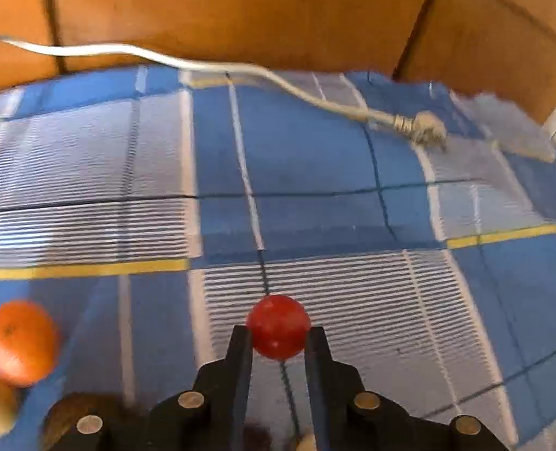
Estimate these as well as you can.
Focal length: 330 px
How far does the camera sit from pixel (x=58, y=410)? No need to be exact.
10cm.
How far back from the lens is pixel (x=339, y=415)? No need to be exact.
7cm.
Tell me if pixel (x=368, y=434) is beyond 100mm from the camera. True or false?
False.
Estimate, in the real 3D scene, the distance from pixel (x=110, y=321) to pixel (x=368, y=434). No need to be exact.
14cm.
